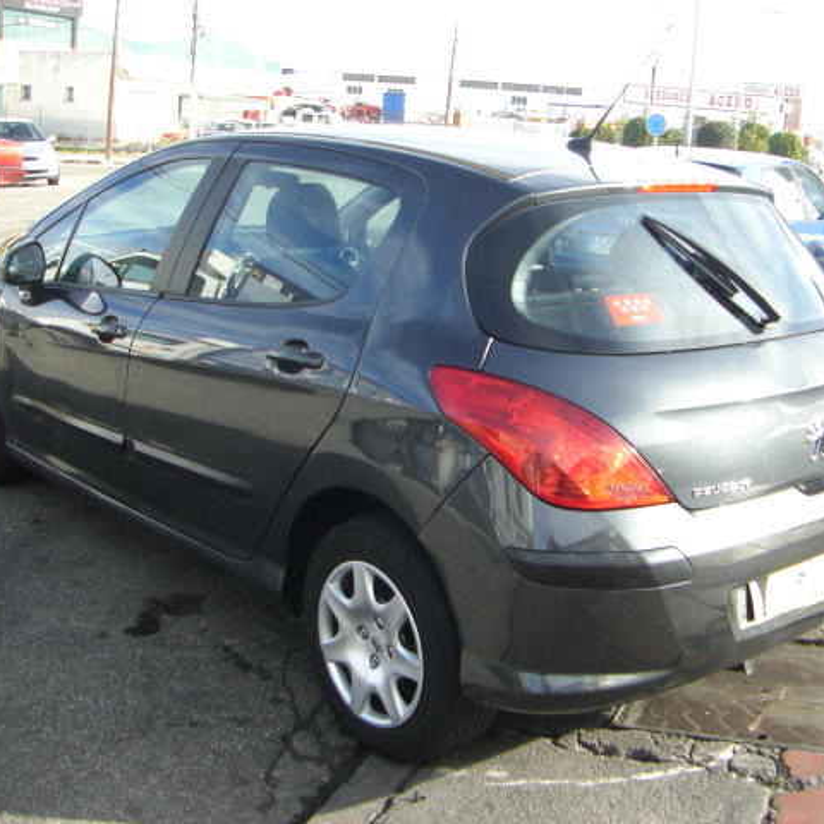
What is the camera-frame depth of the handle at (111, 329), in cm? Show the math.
Opposite edges: (91, 329), (127, 329)
True span across the view ≈ 11.5 cm
Span in the image = 127 − 91 = 36 px
Focal length ≈ 1210 px
Depth = focal length × true span ÷ span in the image = 1210 × 11.5 ÷ 36 = 386.5 cm
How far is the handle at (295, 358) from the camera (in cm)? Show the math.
Opposite edges: (269, 361), (321, 353)
True span across the view ≈ 13.4 cm
Span in the image = √((321 − 269)² + (361 − 353)²) = 53 px
Depth = focal length × true span ÷ span in the image = 1210 × 13.4 ÷ 53 = 305.9 cm
